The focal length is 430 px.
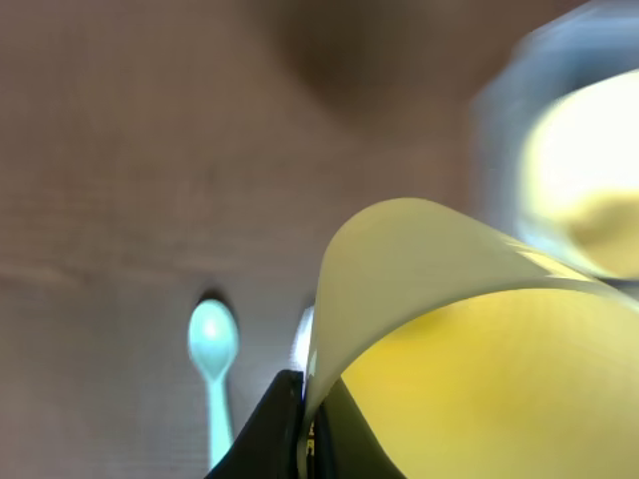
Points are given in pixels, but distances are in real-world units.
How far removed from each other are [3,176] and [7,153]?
0.016m

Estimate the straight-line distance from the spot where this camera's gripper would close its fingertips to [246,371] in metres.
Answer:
0.239

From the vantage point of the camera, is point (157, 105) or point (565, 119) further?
point (157, 105)

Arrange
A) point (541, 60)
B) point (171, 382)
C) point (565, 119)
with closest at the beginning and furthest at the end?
point (565, 119) → point (541, 60) → point (171, 382)

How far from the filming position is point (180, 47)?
0.303m

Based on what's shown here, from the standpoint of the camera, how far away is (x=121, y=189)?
0.305 metres

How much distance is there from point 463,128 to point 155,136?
225mm

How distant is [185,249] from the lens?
0.311m

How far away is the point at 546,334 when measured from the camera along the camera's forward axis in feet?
0.412

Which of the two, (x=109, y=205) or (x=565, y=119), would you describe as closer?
(x=565, y=119)

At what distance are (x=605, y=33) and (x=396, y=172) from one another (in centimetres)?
15.1

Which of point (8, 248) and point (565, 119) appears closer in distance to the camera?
point (565, 119)

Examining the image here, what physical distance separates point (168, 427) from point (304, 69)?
11.13 inches

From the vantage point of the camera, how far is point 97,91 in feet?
0.983

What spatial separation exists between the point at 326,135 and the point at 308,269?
9.9 cm

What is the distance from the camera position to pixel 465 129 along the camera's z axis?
32.2 centimetres

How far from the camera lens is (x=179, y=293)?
0.313 m

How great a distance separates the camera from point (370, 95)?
1.035ft

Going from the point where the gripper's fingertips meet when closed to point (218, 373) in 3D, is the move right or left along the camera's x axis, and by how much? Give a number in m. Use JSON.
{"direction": "left", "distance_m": 0.068}

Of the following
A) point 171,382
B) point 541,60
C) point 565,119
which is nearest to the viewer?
point 565,119

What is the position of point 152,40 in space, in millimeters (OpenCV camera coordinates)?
(-119, -141, 301)

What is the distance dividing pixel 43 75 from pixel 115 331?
0.191m

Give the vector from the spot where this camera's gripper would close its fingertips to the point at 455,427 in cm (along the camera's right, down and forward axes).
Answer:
(4.3, 1.9, 2.8)

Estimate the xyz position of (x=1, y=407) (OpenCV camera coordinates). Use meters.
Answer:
(-0.236, 0.125, 0.307)

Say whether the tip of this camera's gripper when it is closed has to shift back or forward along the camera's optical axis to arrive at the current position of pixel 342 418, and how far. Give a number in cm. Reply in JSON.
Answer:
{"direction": "back", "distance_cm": 2.5}

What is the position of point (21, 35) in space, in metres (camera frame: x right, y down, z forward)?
(-0.210, -0.144, 0.293)

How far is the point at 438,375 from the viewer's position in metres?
0.136
